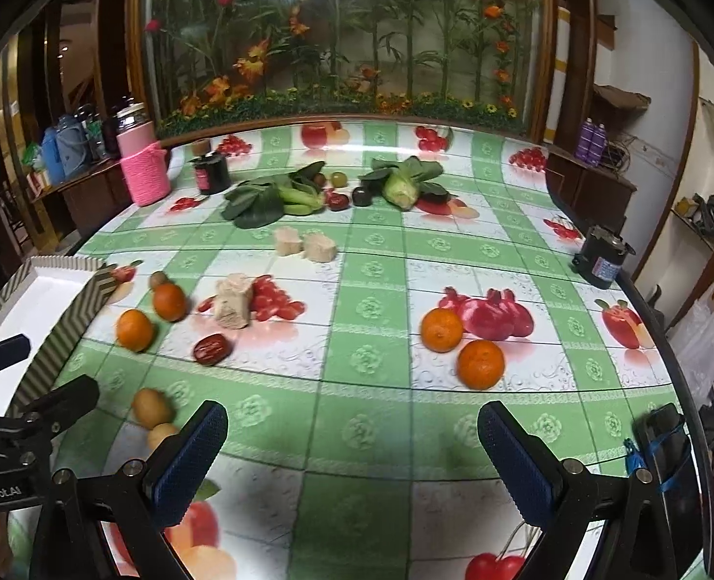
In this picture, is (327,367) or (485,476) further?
(327,367)

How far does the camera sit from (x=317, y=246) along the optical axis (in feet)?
0.883

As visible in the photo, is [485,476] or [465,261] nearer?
[485,476]

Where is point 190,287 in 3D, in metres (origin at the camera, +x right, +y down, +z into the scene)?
(-0.157, -0.005, 0.254)

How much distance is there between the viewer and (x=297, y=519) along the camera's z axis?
0.117m

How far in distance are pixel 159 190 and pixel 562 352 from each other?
605mm

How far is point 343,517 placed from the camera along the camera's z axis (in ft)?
0.393

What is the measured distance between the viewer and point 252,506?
4.74 inches

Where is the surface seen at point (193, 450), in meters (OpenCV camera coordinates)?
(-0.051, 0.048, 0.073)

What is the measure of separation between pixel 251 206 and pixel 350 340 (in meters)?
0.220

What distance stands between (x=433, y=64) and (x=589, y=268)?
1.200m

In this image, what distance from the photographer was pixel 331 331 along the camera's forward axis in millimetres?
216

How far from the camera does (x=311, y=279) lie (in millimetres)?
259

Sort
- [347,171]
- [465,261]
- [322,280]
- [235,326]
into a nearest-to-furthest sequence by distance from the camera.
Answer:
[235,326], [322,280], [465,261], [347,171]

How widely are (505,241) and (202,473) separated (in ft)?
1.178

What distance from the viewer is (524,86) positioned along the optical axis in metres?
0.986

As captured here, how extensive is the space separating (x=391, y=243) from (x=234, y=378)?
202 mm

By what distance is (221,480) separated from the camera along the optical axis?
0.426ft

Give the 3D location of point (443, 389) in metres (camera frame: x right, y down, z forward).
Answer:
(0.057, 0.064, 0.181)

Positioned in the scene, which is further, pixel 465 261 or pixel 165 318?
pixel 465 261

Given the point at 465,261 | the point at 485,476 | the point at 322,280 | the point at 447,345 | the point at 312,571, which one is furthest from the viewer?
the point at 465,261

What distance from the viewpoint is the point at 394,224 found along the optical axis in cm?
33.9

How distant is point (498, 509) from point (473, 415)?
63 millimetres
